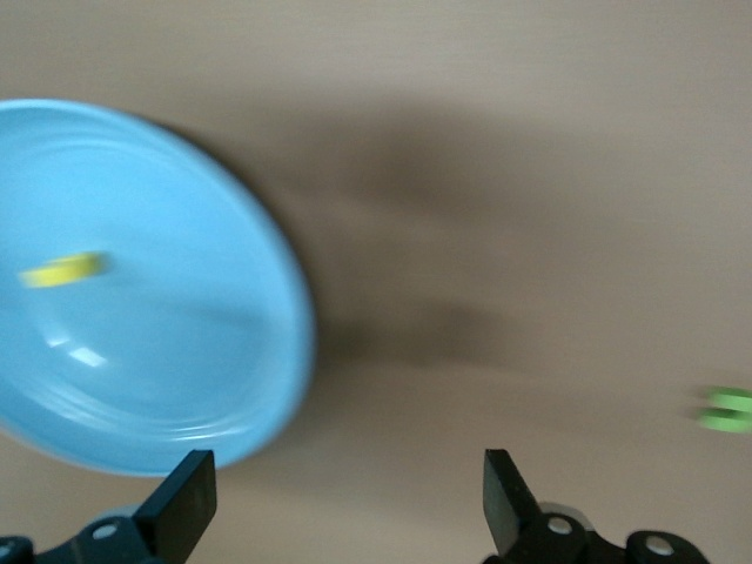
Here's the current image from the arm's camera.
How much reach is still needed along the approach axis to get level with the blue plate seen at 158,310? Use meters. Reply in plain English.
To be level with the blue plate seen at 158,310, the gripper must still advance 0.073 m.

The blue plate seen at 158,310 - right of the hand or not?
Nope.

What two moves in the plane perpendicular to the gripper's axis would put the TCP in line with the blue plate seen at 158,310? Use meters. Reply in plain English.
The alignment correction needed for the blue plate seen at 158,310 in the gripper's own frame is 0.104 m left and 0.044 m up.

